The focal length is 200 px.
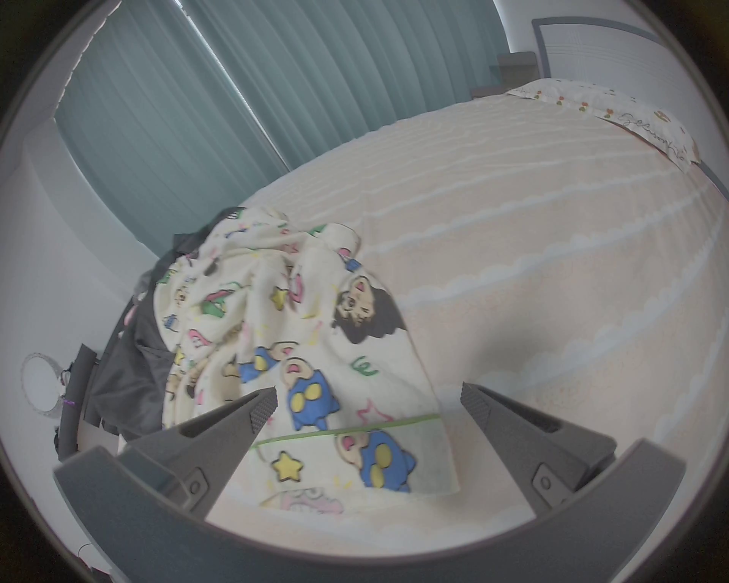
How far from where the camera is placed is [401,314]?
0.146 metres

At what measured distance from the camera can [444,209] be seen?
7.93 inches

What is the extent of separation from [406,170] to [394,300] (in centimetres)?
26.9

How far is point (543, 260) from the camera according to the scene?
0.115 meters

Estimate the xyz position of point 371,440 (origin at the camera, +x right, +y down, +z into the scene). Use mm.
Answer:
(5, 89, 101)

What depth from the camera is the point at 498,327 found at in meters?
0.108

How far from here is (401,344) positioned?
13.2 centimetres

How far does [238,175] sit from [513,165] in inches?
58.81

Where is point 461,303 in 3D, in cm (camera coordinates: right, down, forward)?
(6.9, 0.8, 13.0)

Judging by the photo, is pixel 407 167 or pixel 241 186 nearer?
pixel 407 167

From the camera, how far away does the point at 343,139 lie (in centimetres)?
100.3

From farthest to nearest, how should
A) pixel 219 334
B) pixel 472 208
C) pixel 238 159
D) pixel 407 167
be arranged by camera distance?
pixel 238 159, pixel 407 167, pixel 472 208, pixel 219 334

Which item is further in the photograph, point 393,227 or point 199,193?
point 199,193

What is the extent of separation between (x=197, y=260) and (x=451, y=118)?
0.760m

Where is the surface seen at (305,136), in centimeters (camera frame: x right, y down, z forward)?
(-35.2, -93.2, 96.1)

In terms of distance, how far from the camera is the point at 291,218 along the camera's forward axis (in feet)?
1.280

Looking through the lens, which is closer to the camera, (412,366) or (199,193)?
(412,366)

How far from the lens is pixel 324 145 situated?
102.1 cm

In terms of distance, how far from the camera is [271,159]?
1.035 metres

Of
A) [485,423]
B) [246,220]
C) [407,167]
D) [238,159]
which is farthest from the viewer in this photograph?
[238,159]

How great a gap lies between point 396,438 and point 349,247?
0.185 metres

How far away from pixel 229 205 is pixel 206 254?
1456 millimetres

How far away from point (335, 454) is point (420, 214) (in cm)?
23.8
